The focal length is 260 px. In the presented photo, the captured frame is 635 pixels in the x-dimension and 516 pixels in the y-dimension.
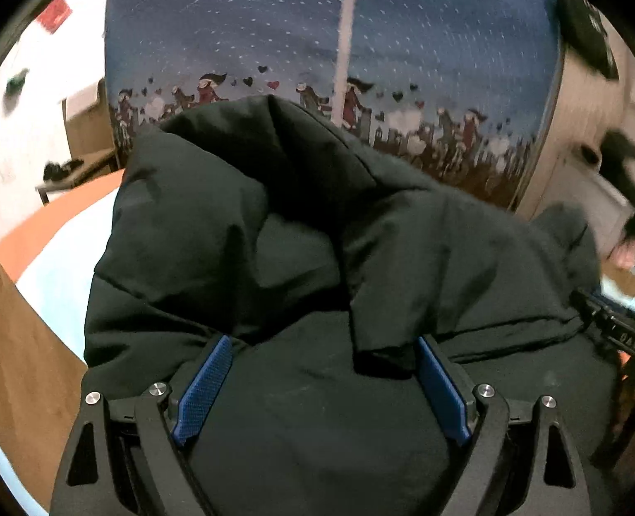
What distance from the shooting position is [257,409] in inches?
3.28

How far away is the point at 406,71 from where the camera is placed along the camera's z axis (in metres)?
0.485

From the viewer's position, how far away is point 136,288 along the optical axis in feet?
0.298

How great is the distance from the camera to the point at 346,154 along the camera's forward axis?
4.83 inches

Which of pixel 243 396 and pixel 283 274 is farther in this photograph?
pixel 283 274

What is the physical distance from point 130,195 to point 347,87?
1.954 feet

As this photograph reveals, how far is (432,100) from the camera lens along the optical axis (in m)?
0.533

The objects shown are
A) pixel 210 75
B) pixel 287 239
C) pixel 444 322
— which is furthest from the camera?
pixel 210 75

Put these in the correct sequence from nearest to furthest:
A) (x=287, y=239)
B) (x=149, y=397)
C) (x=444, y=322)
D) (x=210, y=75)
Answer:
(x=149, y=397)
(x=444, y=322)
(x=287, y=239)
(x=210, y=75)

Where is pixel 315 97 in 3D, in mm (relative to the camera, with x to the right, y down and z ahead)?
(-6, -401, 542)

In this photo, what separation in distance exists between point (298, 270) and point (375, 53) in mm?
624

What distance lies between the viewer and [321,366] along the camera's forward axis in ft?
0.341

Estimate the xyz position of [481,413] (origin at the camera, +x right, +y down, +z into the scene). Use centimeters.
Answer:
(5.1, 4.8, 5.6)

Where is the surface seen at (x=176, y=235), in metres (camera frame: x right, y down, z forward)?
(-0.064, -0.011, 0.102)

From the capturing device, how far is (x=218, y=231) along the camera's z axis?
0.112m

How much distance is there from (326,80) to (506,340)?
2.083 ft

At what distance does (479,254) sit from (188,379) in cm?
14.8

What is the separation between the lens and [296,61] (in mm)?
476

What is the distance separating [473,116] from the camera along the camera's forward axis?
55.3 centimetres

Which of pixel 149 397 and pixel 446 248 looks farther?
pixel 446 248

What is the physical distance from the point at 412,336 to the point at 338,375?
1.40 inches

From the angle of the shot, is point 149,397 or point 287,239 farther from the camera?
point 287,239

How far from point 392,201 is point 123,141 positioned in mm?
960
